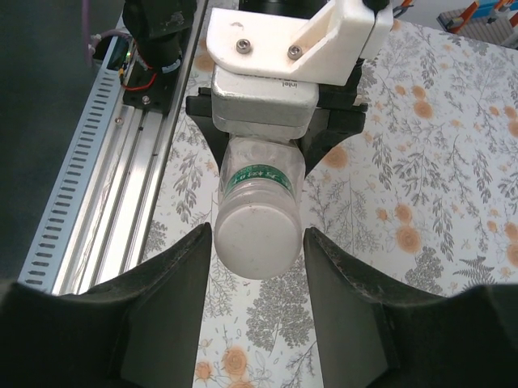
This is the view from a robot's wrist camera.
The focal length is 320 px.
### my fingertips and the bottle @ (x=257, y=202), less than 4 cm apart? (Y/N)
Y.

